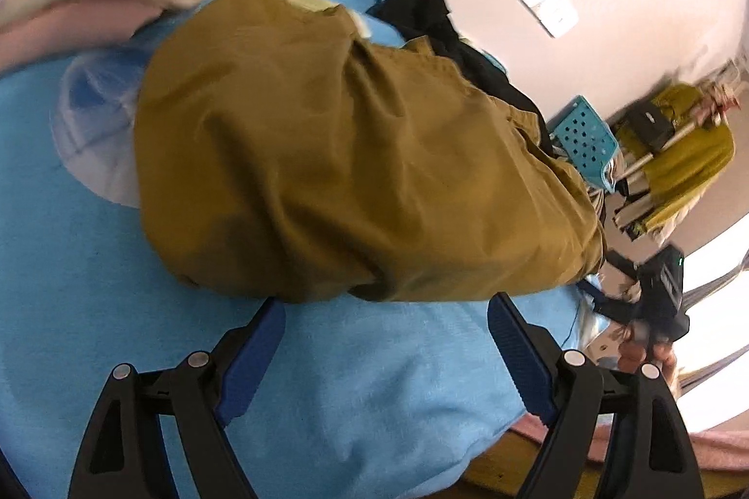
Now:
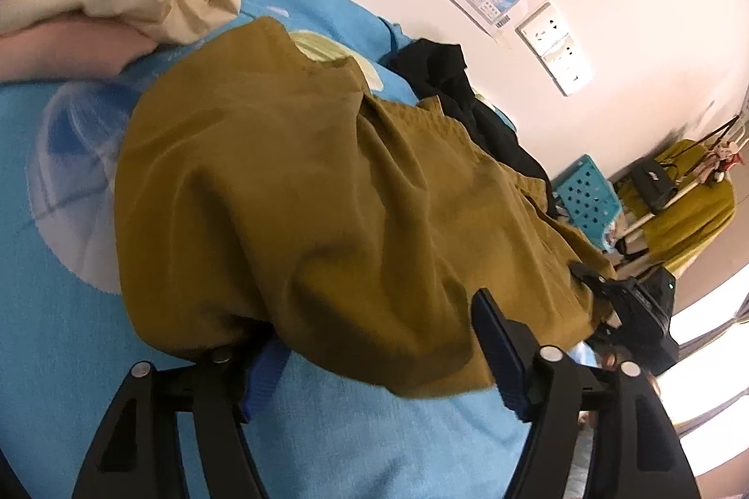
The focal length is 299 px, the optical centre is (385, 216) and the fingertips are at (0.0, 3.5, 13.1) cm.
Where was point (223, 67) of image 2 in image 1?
[224, 22]
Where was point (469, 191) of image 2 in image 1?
[459, 118]
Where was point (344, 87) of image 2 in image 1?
[335, 33]
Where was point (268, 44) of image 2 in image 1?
[263, 1]
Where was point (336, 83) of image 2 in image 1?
[329, 30]
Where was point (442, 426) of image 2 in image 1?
[453, 327]
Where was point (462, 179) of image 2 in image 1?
[452, 108]
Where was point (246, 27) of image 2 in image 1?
out of view
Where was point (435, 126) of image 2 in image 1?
[423, 65]
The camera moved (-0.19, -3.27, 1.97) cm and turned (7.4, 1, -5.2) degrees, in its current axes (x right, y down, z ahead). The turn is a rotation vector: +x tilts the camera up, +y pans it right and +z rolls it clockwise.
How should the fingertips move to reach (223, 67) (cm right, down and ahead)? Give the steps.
Same point in image 1: (224, 22)
Lens distortion: too large to triangulate
Depth ≈ 14.4 cm
Right of the camera ≈ -9.8 cm
Down from the camera ≈ -9.0 cm
Offset = (right, down, depth) − fingertips = (-9.8, -9.0, 14.4) − (0.0, 3.5, 13.1) = (-9.8, -12.5, 1.3) cm
Is that point where the fingertips would close? no
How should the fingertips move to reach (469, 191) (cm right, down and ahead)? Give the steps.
Same point in image 1: (459, 118)
Lens distortion: too large to triangulate
Depth ≈ 20.3 cm
Right of the camera ≈ 5.9 cm
Down from the camera ≈ -1.7 cm
Offset = (right, down, depth) − fingertips = (5.9, -1.7, 20.3) − (0.0, 3.5, 13.1) = (5.9, -5.2, 7.2) cm
Is that point where the fingertips would close? no
